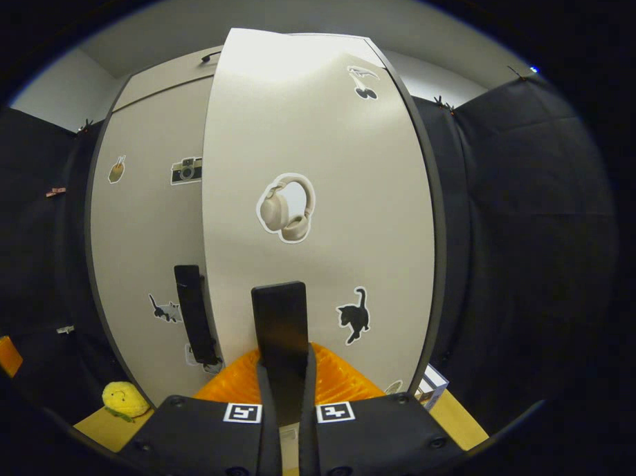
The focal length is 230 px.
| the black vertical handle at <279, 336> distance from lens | 9.5 cm |
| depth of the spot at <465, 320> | 67.9 cm |
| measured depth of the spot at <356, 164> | 12.9 cm |
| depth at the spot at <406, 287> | 14.5 cm |
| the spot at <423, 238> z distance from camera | 15.1 cm |
